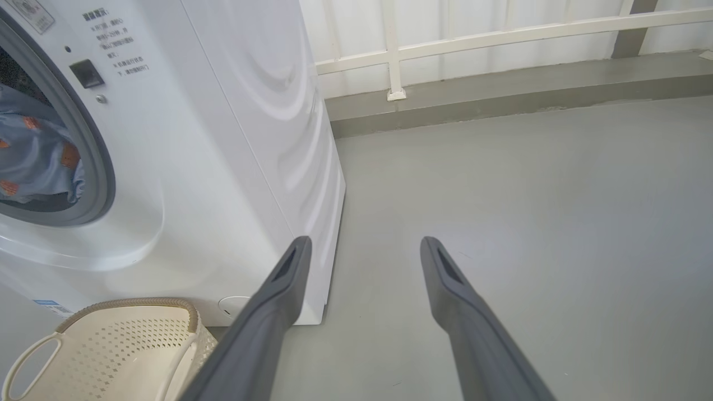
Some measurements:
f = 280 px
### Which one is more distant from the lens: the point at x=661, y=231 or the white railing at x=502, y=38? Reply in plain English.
The white railing at x=502, y=38 is the farther one.

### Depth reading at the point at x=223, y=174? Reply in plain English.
That's 27.5 cm.

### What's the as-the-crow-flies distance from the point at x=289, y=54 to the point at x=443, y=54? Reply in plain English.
Best guess: 81.3 cm.

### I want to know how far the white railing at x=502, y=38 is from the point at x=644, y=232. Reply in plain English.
Just about 75.2 cm.

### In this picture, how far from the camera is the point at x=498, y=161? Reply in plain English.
Roughly 76.3 cm.

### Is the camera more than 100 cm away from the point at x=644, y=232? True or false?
False.

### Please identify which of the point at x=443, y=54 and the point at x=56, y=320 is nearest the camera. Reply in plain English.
Pretty sure it's the point at x=56, y=320.

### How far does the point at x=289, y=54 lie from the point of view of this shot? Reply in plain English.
Depth: 44.3 cm.

